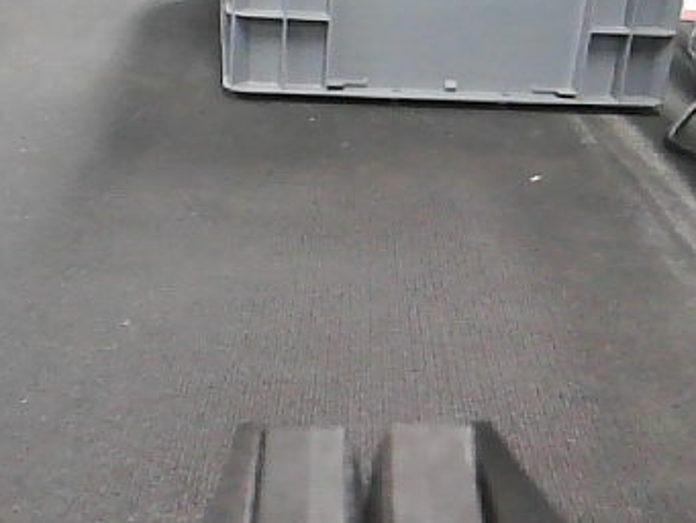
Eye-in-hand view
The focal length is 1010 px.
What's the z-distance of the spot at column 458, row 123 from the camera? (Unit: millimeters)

836 mm

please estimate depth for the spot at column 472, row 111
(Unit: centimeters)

87.3 cm

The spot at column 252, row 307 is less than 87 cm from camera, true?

yes

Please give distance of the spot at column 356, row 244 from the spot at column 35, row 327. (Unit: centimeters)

19.6 cm

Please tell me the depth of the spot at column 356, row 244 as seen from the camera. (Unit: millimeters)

594 mm

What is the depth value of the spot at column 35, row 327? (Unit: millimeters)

475 mm

